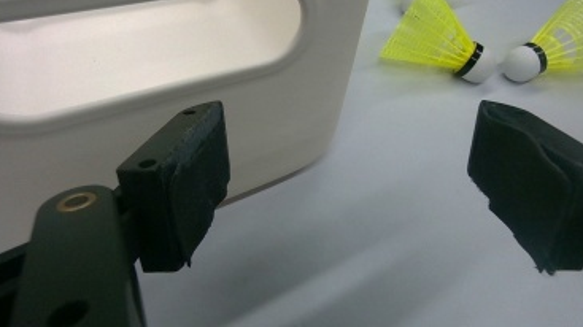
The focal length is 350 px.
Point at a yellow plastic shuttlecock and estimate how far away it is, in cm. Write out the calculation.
Pixel: (582, 42)
Edges: (560, 7), (570, 71)
Size in pixels = √((570 − 560)² + (71 − 7)²) = 65 px
Actual size ≈ 5.1 cm
Depth = focal length × actual size / size in pixels = 350 × 5.1 / 65 = 27.5 cm
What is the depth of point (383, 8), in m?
0.332
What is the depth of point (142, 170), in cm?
6.7
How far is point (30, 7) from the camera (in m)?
0.072
